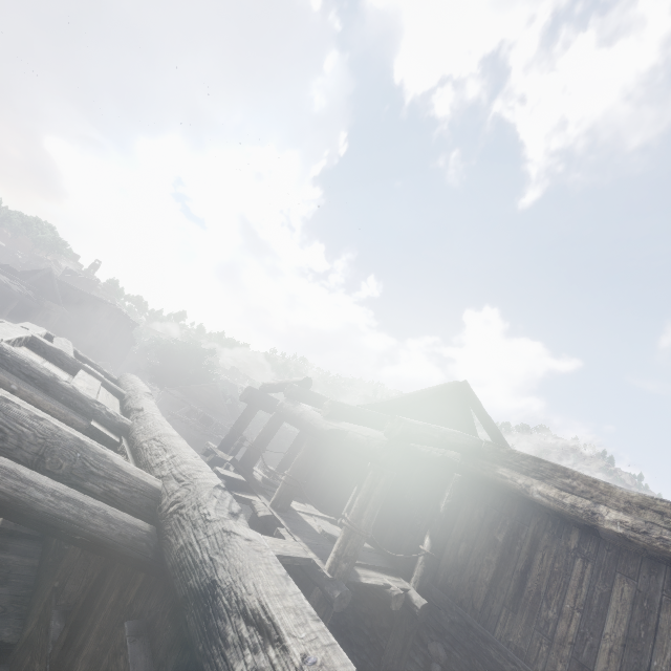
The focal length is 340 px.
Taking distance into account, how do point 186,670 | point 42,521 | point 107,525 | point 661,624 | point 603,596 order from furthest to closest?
1. point 603,596
2. point 661,624
3. point 107,525
4. point 42,521
5. point 186,670

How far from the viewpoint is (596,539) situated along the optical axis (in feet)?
16.4

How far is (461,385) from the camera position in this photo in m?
13.9

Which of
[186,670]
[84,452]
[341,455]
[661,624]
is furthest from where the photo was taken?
[341,455]

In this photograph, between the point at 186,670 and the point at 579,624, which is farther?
the point at 579,624

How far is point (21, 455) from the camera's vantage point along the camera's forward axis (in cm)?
218

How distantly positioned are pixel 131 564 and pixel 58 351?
4.96 metres

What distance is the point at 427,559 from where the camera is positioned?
6.41 meters

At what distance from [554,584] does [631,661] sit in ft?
3.32

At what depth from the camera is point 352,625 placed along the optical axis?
689 centimetres

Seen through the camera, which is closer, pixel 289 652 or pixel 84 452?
pixel 289 652

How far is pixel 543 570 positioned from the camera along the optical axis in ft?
17.1

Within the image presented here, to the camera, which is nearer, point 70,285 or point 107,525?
point 107,525

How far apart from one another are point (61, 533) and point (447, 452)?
6836 mm

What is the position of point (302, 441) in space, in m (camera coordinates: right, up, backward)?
(-1.23, -3.97, -12.51)

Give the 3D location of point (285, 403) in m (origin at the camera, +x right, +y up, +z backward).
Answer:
(-1.38, -1.88, -9.33)

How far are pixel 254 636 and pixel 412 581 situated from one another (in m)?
6.30

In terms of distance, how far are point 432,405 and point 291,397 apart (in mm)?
6375

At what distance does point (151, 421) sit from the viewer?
14.0 feet

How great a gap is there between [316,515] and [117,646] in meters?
6.44

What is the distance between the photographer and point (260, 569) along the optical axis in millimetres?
1727

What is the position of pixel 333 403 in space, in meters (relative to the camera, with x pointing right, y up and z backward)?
(-0.04, -1.56, -7.75)

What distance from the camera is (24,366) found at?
389 centimetres
